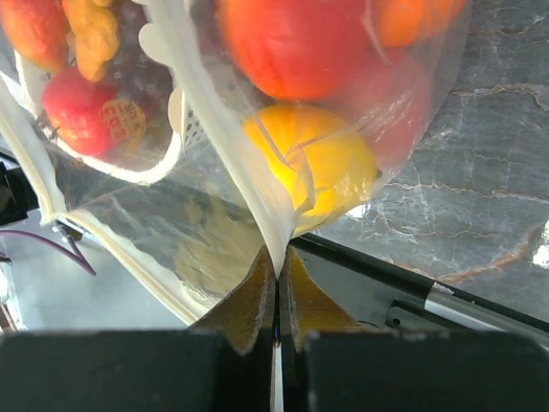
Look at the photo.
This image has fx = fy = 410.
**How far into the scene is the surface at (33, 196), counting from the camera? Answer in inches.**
22.2 in

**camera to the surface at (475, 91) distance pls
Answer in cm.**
26.7 cm

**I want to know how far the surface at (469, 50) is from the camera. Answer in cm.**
26.1 cm

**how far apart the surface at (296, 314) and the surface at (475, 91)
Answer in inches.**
9.6 in

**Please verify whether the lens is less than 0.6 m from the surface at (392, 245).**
yes

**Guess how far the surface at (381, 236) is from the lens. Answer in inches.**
13.5 in

